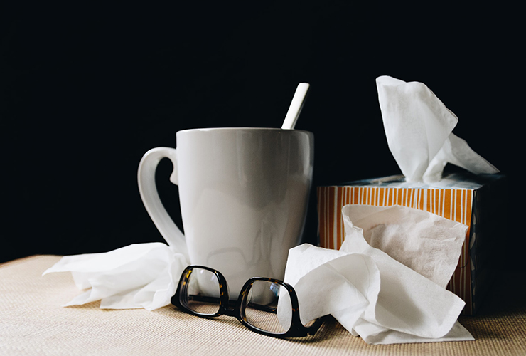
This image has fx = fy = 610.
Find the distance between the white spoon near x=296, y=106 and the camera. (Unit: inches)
~18.4 inches
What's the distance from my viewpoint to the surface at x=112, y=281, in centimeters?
~45.0 centimeters
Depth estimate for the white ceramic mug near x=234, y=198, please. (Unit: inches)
~16.6 inches
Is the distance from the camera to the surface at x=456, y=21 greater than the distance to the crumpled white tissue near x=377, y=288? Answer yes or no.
yes
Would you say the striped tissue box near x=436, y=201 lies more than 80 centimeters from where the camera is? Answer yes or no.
no
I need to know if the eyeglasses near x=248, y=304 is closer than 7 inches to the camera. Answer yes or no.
no
